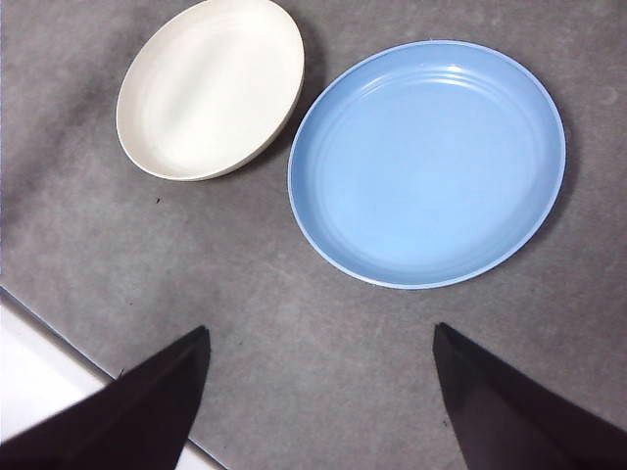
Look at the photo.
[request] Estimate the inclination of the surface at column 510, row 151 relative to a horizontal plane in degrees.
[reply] 11°
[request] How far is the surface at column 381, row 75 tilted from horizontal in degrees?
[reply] 40°
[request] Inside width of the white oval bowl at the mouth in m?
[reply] 0.180 m
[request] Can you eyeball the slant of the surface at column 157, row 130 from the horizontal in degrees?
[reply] 21°
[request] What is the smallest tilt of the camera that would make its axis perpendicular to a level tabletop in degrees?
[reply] 26°
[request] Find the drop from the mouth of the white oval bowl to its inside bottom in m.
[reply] 0.023 m
